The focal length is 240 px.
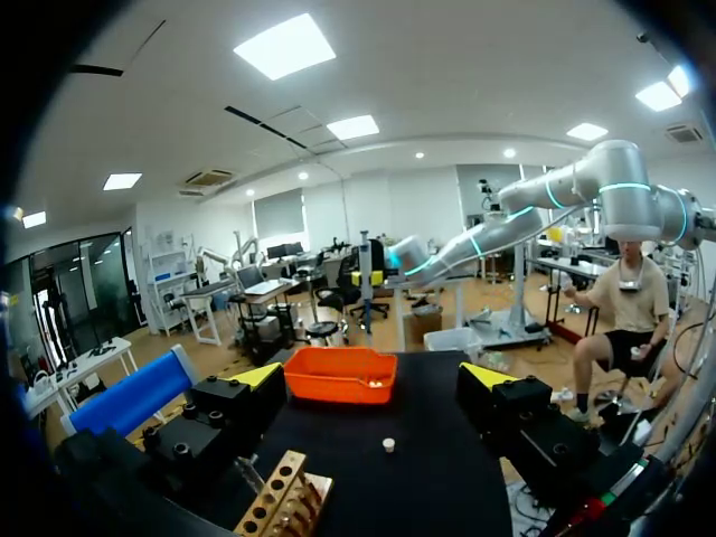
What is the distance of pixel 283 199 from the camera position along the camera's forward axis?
18.490ft

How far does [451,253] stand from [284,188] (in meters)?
5.507

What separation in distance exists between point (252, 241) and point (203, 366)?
1.978 metres

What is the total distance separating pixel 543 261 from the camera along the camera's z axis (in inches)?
79.89

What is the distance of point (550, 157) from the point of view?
3.419m

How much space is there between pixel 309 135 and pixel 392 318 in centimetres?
278.4

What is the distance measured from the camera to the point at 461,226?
4.967 metres

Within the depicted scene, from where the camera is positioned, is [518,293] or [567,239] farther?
[567,239]

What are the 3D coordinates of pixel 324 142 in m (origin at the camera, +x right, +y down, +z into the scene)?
(-0.675, -2.078, 3.134)

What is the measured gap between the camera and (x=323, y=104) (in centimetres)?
199.8

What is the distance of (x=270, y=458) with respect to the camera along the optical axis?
358 millimetres

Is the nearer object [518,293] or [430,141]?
[518,293]

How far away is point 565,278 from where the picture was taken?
3163 millimetres

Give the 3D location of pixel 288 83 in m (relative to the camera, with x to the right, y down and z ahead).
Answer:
(-0.714, -1.722, 1.458)

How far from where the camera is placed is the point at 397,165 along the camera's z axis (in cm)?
465.8

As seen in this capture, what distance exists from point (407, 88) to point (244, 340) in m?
3.463
